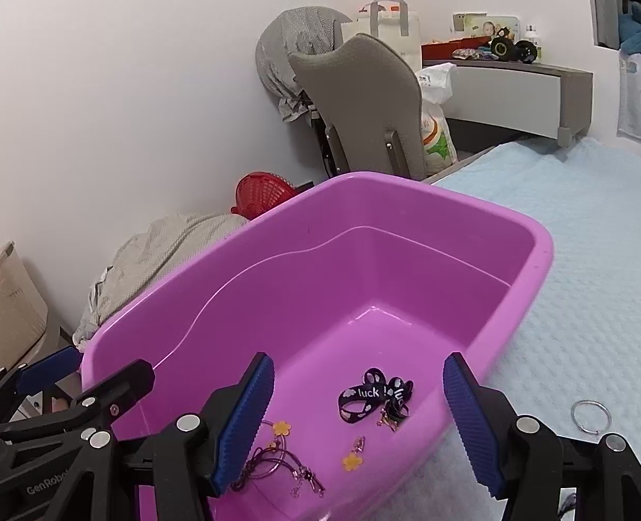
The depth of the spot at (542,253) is 189 mm.
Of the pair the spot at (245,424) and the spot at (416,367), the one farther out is the spot at (416,367).
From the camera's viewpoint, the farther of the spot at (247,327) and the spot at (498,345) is the spot at (247,327).
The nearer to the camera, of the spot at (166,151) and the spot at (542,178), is the spot at (542,178).
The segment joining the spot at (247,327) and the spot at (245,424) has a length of 260 mm.
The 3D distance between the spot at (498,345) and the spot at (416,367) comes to 215 mm.
